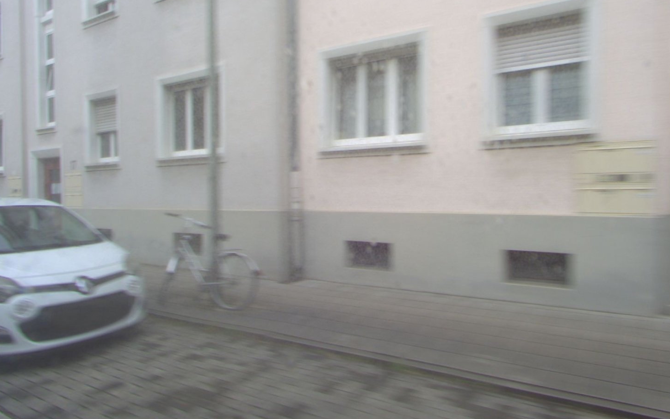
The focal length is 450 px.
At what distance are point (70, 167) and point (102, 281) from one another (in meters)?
7.71

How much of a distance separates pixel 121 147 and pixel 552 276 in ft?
28.1

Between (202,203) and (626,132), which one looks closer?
(626,132)

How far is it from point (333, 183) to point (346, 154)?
0.49 meters

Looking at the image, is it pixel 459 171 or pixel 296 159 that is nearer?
pixel 459 171

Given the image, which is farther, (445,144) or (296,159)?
(296,159)

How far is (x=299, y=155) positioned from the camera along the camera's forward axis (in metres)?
7.56

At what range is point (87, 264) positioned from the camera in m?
4.69

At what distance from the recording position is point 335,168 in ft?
23.5

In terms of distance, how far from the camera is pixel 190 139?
8909mm

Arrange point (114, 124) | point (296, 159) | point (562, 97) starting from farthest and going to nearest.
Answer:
point (114, 124) → point (296, 159) → point (562, 97)

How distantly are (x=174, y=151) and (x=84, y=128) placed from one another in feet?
9.68

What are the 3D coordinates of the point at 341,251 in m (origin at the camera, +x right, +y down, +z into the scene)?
(0.11, 0.63, 7.07)

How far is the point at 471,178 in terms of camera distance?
234 inches

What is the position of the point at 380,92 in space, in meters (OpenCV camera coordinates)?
(0.74, -1.81, 7.23)

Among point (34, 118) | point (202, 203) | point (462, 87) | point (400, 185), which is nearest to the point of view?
point (462, 87)

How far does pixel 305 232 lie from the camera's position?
24.5 ft

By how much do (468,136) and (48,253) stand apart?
4.97 meters

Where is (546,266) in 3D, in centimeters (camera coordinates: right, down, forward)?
(264, 69, 556)

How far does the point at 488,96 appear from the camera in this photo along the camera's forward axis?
575 cm

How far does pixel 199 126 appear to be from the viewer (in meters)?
9.15

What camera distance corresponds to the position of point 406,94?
700cm

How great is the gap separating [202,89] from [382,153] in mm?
4340
